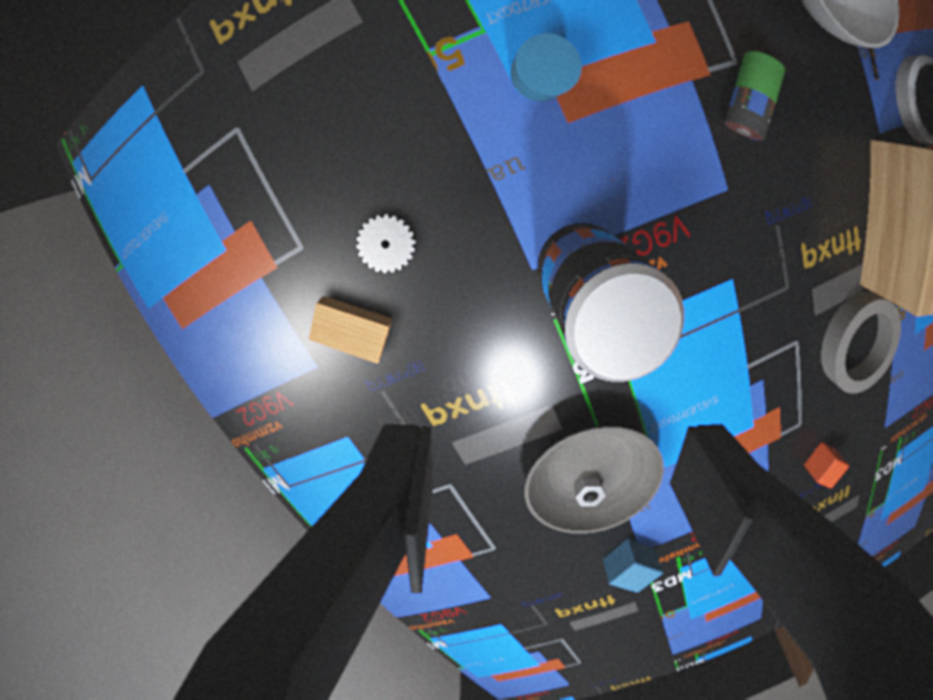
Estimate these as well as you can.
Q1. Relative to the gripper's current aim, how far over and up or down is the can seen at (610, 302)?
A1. The move is 45 mm to the right and 1 mm up.

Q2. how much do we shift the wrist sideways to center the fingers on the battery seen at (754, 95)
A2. 175 mm to the right, more or less.

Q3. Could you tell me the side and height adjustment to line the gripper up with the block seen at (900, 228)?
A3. Move the gripper 350 mm to the right and 59 mm up.

